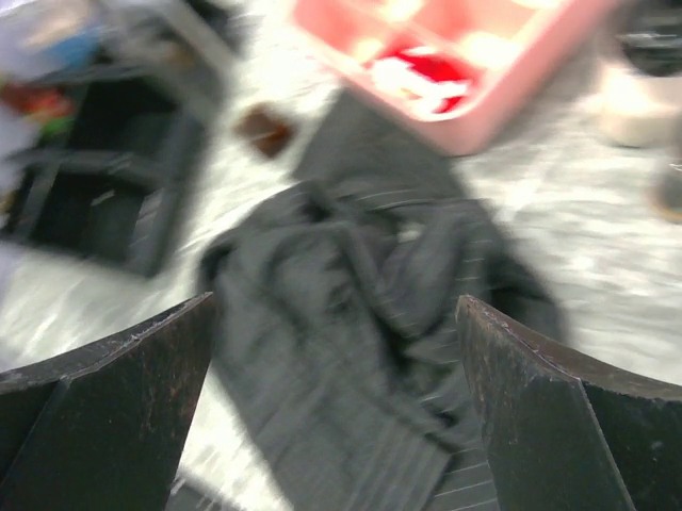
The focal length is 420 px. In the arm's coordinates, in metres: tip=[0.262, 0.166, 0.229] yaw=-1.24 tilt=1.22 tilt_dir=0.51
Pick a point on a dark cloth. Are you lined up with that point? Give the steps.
Dark cloth: at (362, 319)
Where the gripper would land, going straight down: (436, 341)
Gap right in the picture ≈ -0.043 m
Gap up in the picture ≈ 0.014 m
Picture right, in the arm's axes = (cos(yaw), sin(yaw)) = (cos(-1.24), sin(-1.24)) = (0.325, -0.946)
Picture up, in the arm's axes = (-sin(yaw), cos(yaw)) = (0.946, 0.325)
Move = gap right * picture right + gap up * picture up = -0.043 * (0.325, -0.946) + 0.014 * (0.946, 0.325) = (-0.001, 0.045) m
New position = tip + move = (0.262, 0.166) + (-0.001, 0.045) = (0.261, 0.211) m
Length of the move = sqrt((-0.001)^2 + 0.045^2) = 0.045 m
Lined up (within 0.02 m)? 0.045 >= 0.02, so no
